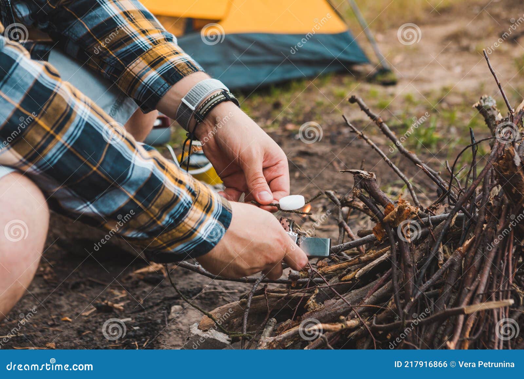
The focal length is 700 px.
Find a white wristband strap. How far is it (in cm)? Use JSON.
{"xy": [196, 99], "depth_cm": 80.3}
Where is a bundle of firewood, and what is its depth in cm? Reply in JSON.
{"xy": [407, 260], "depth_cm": 70.3}
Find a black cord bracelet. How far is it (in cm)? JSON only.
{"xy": [202, 116], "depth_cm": 80.3}
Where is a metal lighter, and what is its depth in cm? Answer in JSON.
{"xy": [306, 241], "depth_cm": 74.7}
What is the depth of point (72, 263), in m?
1.051
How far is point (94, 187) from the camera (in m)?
0.625
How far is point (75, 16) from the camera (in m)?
0.811
